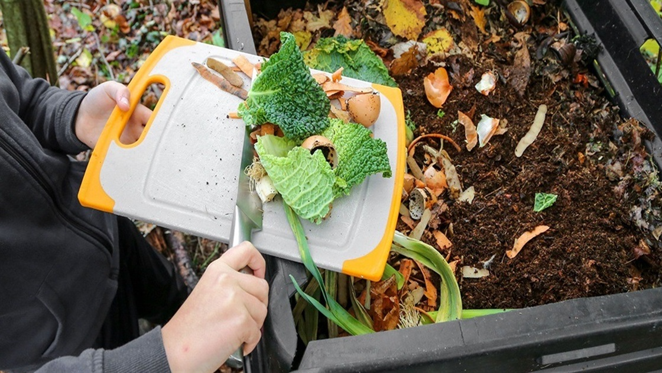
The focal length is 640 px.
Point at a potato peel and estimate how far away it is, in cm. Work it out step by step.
Position in the image: (525, 240)
Endpoints: (506, 256), (547, 225)
Span in pixels = sqrt((547 - 506)**2 + (256 - 225)**2) = 51 px
Physical span ~ 7.0 cm
Depth = focal length * physical span / span in pixels = 640 * 7.0 / 51 = 87.8 cm
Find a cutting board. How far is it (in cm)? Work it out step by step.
Position in the image: (210, 169)
Endpoints: (104, 129), (396, 219)
Span in pixels = sqrt((396 - 104)**2 + (219 - 129)**2) = 306 px
Physical span ~ 36.1 cm
Depth = focal length * physical span / span in pixels = 640 * 36.1 / 306 = 75.5 cm
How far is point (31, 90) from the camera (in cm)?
88.5
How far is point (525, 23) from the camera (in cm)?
108.1
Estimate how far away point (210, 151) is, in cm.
76.8
